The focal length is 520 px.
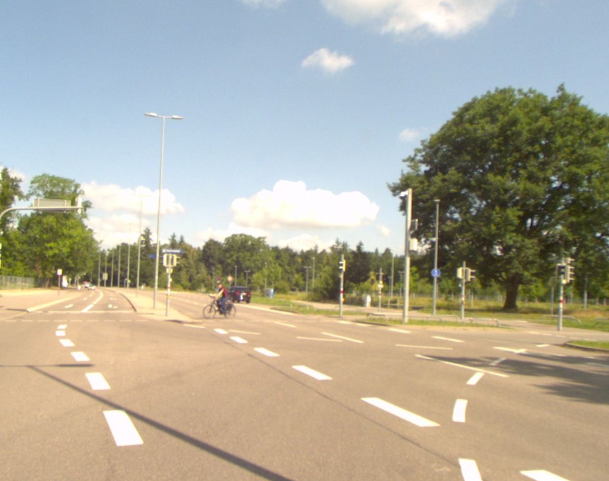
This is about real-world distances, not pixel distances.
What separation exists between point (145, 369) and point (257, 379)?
2.36 metres

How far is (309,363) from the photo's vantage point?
11.6 meters

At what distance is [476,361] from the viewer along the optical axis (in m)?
13.4

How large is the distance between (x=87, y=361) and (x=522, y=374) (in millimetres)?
9250

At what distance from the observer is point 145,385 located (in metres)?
8.30

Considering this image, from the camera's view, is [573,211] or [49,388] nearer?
[49,388]

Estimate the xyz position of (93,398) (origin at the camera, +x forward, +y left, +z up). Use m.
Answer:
(7.27, 3.17, -2.36)

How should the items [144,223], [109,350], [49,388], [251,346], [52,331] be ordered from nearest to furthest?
[49,388] < [109,350] < [251,346] < [52,331] < [144,223]

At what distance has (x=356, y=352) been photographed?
550 inches

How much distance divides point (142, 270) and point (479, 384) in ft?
181

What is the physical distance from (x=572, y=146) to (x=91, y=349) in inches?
1906

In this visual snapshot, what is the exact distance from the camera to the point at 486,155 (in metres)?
48.3

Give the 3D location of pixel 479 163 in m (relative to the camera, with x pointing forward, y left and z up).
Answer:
(47.99, -14.26, 6.24)

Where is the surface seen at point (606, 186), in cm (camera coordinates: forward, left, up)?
(4446, -2243, 376)

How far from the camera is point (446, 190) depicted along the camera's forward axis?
47196mm

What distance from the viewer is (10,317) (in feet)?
76.5

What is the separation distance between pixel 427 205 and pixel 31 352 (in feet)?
134

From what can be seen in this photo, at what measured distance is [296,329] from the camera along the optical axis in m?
20.9

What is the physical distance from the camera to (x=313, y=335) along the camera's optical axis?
1858cm

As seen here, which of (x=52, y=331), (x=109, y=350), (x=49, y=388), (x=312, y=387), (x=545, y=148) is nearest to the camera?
(x=49, y=388)

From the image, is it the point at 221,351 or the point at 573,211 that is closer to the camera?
the point at 221,351

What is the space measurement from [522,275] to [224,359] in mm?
44666

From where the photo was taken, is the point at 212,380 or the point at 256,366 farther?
the point at 256,366
